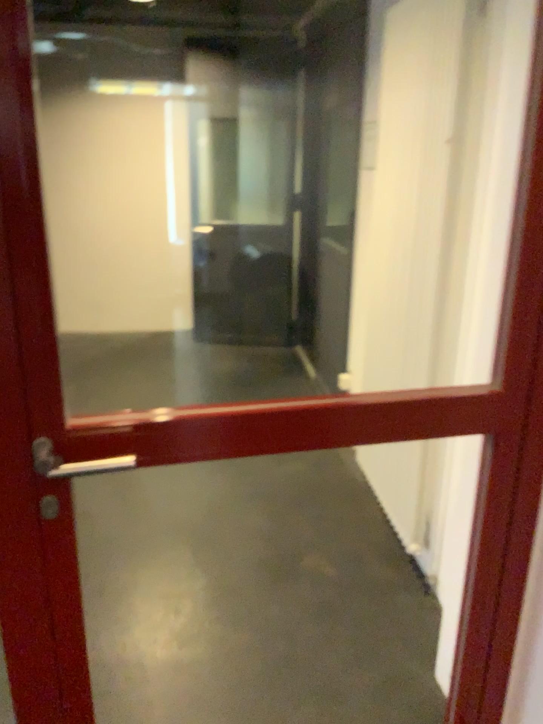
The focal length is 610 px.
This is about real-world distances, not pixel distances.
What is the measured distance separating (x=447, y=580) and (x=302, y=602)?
22.7 inches

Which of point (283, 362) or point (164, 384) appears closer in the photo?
point (164, 384)

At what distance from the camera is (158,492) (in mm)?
2988

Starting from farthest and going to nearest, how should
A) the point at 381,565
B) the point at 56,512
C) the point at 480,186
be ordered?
the point at 381,565
the point at 480,186
the point at 56,512

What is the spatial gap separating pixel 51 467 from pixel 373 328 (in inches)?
63.8

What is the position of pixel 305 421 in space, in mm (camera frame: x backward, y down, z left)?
(-1163, 128, -67)

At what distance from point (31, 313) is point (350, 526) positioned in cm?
206

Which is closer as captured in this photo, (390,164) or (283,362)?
(390,164)

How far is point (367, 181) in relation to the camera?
2.40 m

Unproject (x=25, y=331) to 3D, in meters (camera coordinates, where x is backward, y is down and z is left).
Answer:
(-1.00, -0.04, 0.40)

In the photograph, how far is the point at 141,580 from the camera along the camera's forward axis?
2.34 m

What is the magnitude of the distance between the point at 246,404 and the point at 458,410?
0.42 metres

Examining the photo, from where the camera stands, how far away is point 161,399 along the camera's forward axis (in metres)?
4.03

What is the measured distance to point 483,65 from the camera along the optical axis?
5.76ft

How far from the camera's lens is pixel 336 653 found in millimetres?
2021

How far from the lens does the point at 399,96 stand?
7.11 ft

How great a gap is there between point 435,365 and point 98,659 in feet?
4.89

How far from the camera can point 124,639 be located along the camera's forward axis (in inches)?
80.8

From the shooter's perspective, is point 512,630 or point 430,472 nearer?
point 512,630

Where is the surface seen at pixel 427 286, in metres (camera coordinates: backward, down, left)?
(-2.23, -0.25, -0.57)

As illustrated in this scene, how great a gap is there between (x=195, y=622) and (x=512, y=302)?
1.57 metres

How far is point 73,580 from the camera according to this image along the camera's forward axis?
1.18 meters

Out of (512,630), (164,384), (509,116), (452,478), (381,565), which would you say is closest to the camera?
(512,630)
